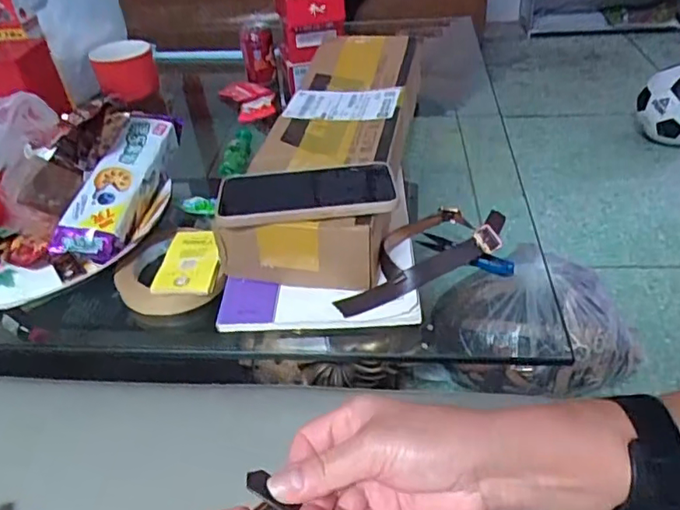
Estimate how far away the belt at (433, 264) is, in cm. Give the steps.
Endpoints: (343, 316), (505, 222)
Real size ≈ 17.6 cm
Size in pixels = √((505 - 343)² + (316 - 222)²) = 187 px
Focal length ≈ 560 px
Depth = focal length · real size / size in pixels = 560 · 17.6 / 187 = 52.7 cm
